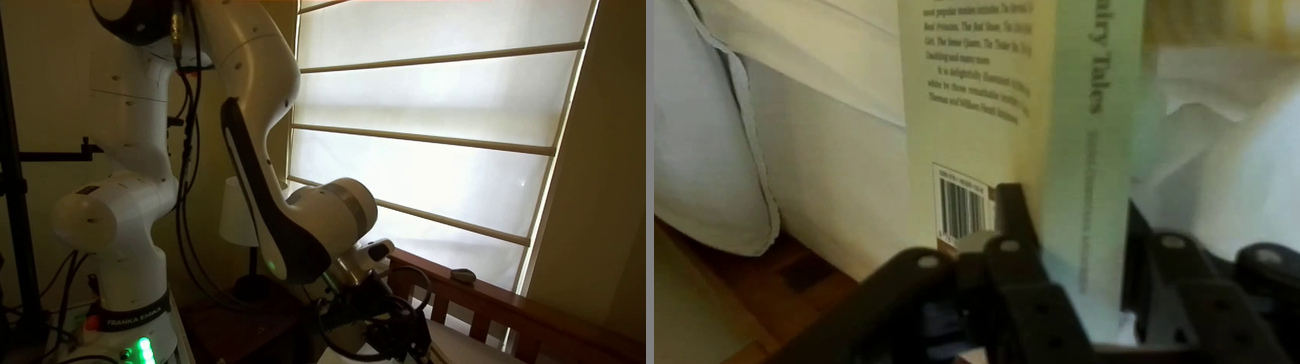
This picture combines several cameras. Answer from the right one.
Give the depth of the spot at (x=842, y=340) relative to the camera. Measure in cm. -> about 9.6 centimetres
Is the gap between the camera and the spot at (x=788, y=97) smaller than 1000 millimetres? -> yes
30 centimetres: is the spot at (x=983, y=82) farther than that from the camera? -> no
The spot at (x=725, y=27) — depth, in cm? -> about 52.0 centimetres
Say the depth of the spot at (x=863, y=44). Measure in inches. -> about 14.9 inches
